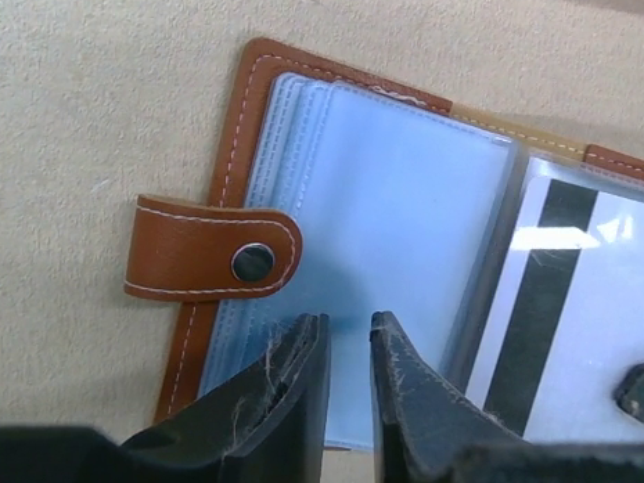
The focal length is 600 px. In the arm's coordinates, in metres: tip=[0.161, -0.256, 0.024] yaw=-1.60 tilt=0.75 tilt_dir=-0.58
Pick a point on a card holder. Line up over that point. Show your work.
Card holder: pixel (371, 170)
Spot straight below the gripper: (338, 318)
Gap right in the image ≈ 0.008 m
Gap up in the image ≈ 0.037 m
Image right, in the arm's axes = (cos(yaw), sin(yaw)) = (cos(-1.60), sin(-1.60)) = (-0.029, -1.000)
Image up, in the arm's axes = (-sin(yaw), cos(yaw)) = (1.000, -0.029)
Move = gap right × image right + gap up × image up = 0.008 × (-0.029, -1.000) + 0.037 × (1.000, -0.029) = (0.037, -0.009) m
Target = tip + move = (0.161, -0.256) + (0.037, -0.009) = (0.198, -0.265) m
Length of the move = √(0.037² + (-0.009)²) = 0.038 m
Lined up before moving (within 0.02 m)? 0.038 ≥ 0.02, so no
